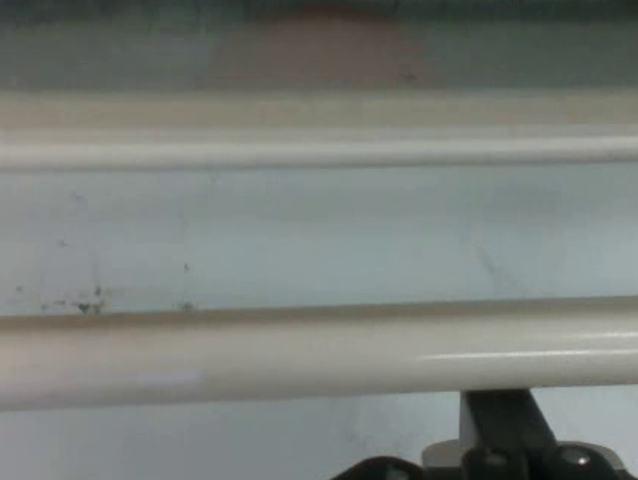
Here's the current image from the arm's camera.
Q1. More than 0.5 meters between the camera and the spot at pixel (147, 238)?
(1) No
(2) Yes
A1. (1)

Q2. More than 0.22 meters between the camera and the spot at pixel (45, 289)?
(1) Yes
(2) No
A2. (1)

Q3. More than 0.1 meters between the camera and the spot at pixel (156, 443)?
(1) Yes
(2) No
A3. (1)

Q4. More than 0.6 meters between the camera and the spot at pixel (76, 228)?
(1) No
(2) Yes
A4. (1)

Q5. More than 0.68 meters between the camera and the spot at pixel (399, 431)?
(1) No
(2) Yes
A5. (1)

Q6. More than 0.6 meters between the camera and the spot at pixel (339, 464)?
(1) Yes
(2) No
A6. (2)

